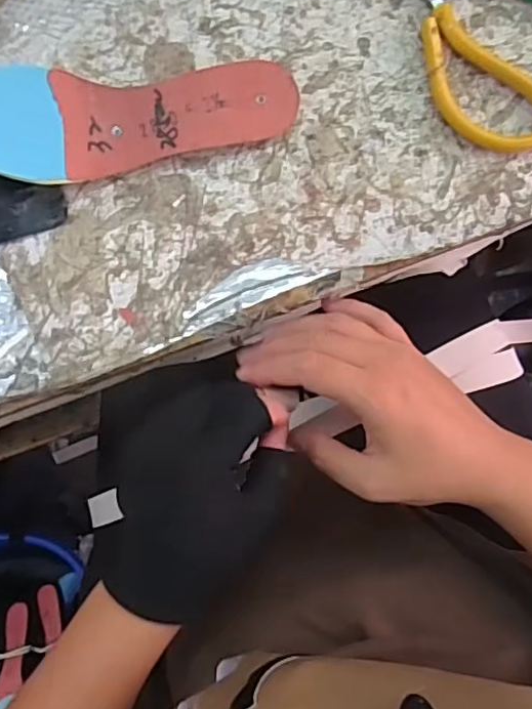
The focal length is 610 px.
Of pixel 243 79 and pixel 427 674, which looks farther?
pixel 243 79

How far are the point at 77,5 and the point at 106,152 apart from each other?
96 mm

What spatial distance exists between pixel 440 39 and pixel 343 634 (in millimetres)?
350

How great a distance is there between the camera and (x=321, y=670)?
0.865 feet

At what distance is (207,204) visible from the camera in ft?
1.218

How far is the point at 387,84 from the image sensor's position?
1.200 feet

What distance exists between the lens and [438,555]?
37.4cm

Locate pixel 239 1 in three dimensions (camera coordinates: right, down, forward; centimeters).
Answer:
(-1.6, -21.9, 37.4)

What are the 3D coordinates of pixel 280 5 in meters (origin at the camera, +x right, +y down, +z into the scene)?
(0.009, -0.215, 0.372)

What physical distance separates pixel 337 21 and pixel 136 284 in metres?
0.203

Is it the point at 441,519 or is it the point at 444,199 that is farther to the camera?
the point at 441,519

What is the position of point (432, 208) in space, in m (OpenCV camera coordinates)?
(0.100, -0.088, 0.361)

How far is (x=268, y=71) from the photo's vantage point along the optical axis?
1.202 ft

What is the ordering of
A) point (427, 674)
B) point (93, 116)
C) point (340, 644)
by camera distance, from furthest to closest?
point (93, 116) → point (340, 644) → point (427, 674)

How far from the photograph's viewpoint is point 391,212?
36.3cm

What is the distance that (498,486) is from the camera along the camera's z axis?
0.321 meters

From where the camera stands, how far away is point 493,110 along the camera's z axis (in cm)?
36.0

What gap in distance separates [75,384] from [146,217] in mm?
111

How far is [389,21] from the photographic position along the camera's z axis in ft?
1.202

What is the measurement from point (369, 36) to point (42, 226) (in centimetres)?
23.2

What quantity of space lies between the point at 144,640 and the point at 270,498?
10.1cm

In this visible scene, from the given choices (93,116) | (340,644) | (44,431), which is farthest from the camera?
(44,431)

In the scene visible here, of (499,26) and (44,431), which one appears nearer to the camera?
(499,26)
